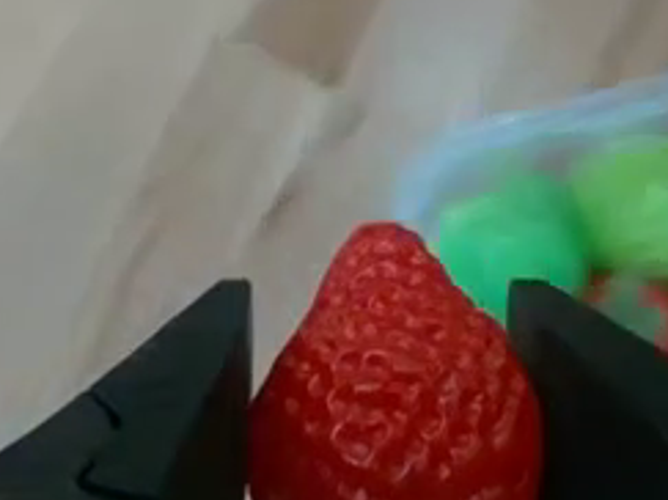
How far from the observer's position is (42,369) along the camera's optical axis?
1.027ft

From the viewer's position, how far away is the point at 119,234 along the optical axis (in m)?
0.313

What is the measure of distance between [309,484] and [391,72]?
24.7 centimetres

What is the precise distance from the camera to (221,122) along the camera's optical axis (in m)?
0.315

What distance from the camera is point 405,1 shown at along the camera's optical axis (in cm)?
31.9

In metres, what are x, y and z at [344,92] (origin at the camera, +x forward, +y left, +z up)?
(0.318, -0.004, 0.057)

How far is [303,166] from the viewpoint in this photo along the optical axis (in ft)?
1.043

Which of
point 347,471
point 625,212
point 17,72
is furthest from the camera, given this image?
point 17,72

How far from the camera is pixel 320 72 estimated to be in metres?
0.317

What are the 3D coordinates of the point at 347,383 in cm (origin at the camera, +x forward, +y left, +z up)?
(9.2, -0.1, -1.3)

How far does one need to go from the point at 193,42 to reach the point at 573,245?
148 mm

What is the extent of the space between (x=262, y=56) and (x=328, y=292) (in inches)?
8.87

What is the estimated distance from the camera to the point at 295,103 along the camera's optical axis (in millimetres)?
317

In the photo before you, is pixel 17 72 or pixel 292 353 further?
pixel 17 72

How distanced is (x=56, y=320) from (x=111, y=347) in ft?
0.071

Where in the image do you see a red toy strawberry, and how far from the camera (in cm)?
[388,399], 9.0 cm

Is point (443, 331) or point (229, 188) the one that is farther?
point (229, 188)

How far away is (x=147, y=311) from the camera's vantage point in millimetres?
314
